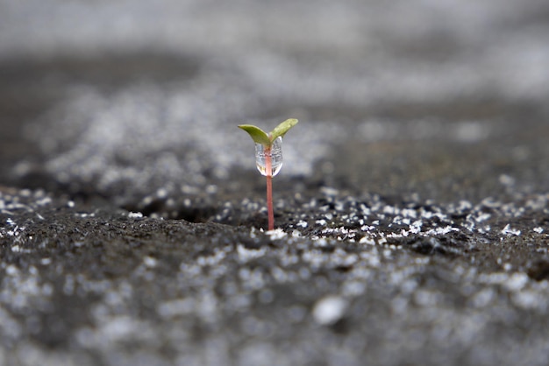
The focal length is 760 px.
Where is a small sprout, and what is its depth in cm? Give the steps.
Pixel: (269, 156)
Edge pixels: (269, 229), (274, 127)
Span in pixels = √((274 - 269)² + (229 - 127)²) = 102 px
Physical span ≈ 1.9 cm
Depth = focal length · physical span / span in pixels = 760 · 1.9 / 102 = 14.2 cm
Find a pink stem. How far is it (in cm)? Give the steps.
Pixel: (269, 189)
Edge pixels: (267, 149), (271, 229)
Span in pixels = √((271 - 267)² + (229 - 149)²) = 80 px
Physical span ≈ 1.5 cm
Depth = focal length · physical span / span in pixels = 760 · 1.5 / 80 = 14.2 cm
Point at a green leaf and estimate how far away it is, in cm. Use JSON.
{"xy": [256, 134], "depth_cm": 13.7}
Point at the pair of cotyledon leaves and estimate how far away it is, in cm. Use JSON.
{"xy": [271, 135], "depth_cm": 13.8}
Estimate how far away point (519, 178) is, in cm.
18.4
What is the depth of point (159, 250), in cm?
13.1
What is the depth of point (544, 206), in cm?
16.6
